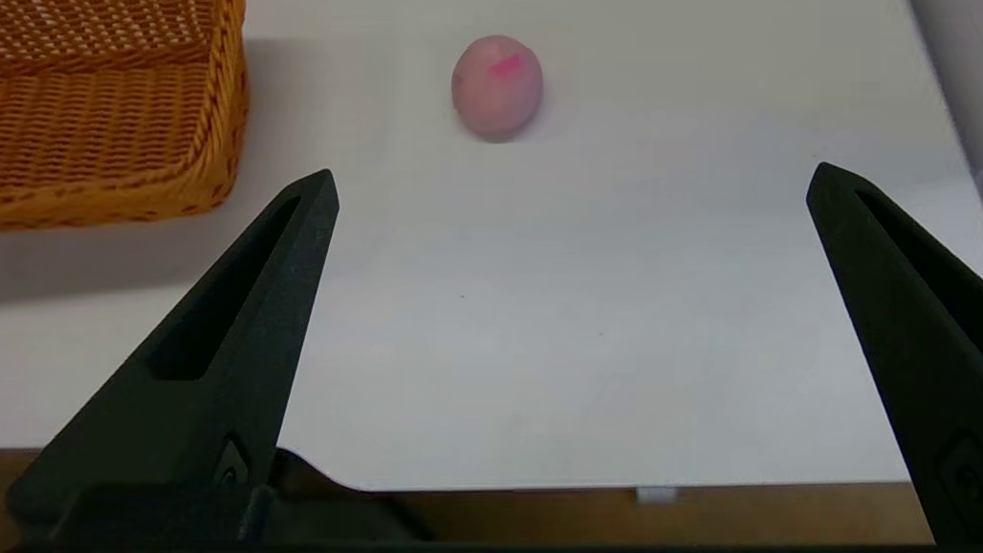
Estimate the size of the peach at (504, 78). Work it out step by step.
Real size ≈ 7.4 cm
Edges: (461, 122), (532, 51)
Apparent size = √((532 - 461)² + (122 - 51)²) = 100 px
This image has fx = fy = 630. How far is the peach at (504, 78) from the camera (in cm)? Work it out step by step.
Depth = focal length · real size / apparent size = 630 · 7.4 / 100 = 46.6 cm
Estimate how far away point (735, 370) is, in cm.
38.5
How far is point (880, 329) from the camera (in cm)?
10.0
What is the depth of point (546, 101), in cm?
48.2
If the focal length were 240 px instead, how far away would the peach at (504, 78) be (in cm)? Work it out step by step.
Depth = focal length · real size / apparent size = 240 · 7.4 / 100 = 17.8 cm
